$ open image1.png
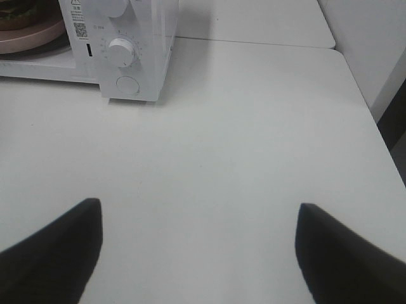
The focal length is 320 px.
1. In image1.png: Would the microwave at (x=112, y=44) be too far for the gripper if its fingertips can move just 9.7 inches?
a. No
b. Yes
b
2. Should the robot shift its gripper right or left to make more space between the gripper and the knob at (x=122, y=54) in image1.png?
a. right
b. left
a
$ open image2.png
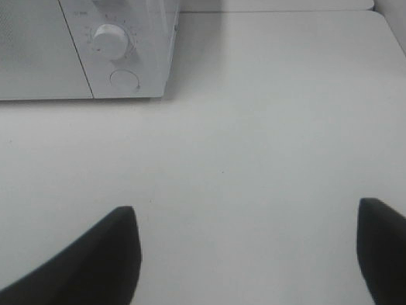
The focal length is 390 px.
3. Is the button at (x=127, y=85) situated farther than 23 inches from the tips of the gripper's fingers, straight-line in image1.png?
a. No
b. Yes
a
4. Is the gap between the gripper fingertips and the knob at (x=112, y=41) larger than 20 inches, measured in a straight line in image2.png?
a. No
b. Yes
a
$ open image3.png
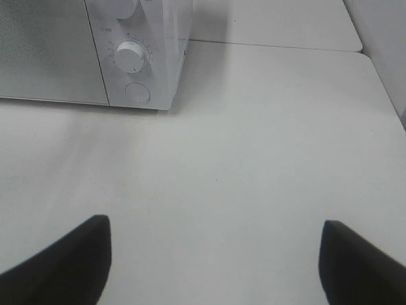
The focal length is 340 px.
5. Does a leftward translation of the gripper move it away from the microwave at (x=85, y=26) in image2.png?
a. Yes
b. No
b
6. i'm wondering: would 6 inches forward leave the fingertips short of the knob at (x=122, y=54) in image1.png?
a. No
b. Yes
b
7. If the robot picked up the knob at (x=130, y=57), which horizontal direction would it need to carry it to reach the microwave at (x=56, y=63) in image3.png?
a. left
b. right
a
